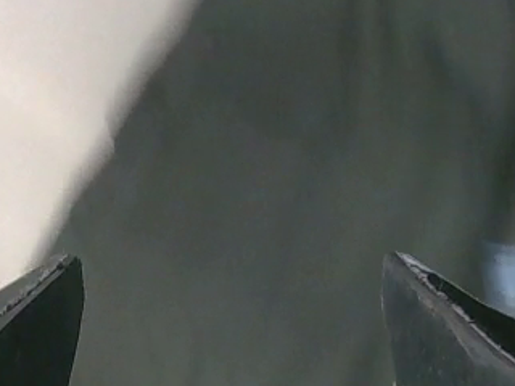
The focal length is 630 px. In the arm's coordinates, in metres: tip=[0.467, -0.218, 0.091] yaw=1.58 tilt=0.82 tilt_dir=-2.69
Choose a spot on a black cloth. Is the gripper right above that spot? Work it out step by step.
Black cloth: at (436, 28)
Spot straight below the gripper: (313, 220)
Gap right in the image ≈ 0.037 m
Gap up in the image ≈ 0.059 m
Image right, in the arm's axes = (cos(yaw), sin(yaw)) = (cos(1.58), sin(1.58)) = (-0.009, 1.000)
Image up, in the arm's axes = (-sin(yaw), cos(yaw)) = (-1.000, -0.009)
Move = gap right × image right + gap up × image up = 0.037 × (-0.009, 1.000) + 0.059 × (-1.000, -0.009) = (-0.059, 0.036) m
New position = tip + move = (0.467, -0.218) + (-0.059, 0.036) = (0.408, -0.182) m
Distance to move = √((-0.059)² + 0.036²) = 0.069 m
Lined up (within 0.02 m)? 0.069 ≥ 0.02, so no
